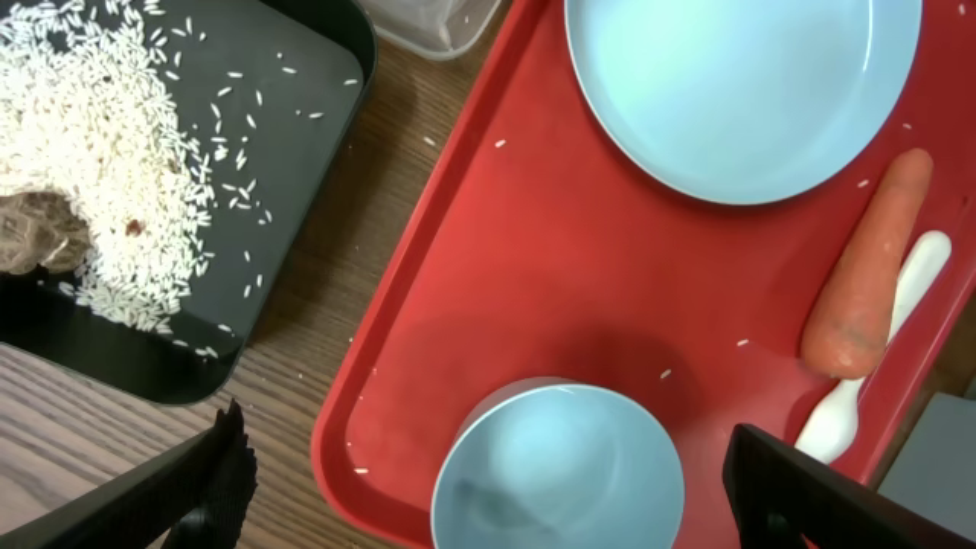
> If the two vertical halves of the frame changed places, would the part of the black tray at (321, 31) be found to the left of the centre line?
no
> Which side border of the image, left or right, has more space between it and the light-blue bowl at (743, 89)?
left
